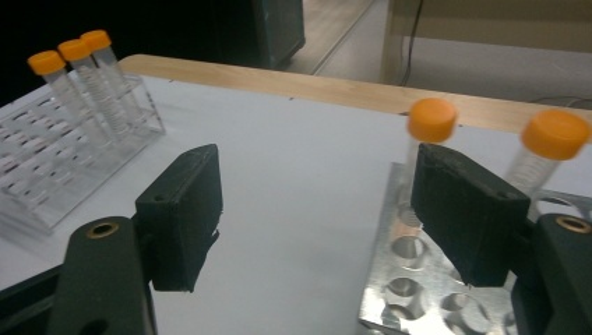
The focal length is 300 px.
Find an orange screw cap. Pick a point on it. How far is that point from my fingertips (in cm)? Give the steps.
Where the fingertips would meet: pixel (319, 190), depth ≈ 11.2 cm
Orange screw cap: pixel (556, 134), depth ≈ 11.9 cm
Forward = object depth - fingertip depth = 11.9 - 11.2 = 0.7 cm
Right of the fingertips ≈ 9.4 cm
Down from the fingertips ≈ -2.2 cm
Straight-line distance = √(forward² + right² + down²) = √(0.7² + 9.4² + (-2.2)²) = 9.7 cm
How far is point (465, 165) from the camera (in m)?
0.086
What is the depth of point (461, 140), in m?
0.308
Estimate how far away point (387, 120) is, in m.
0.342
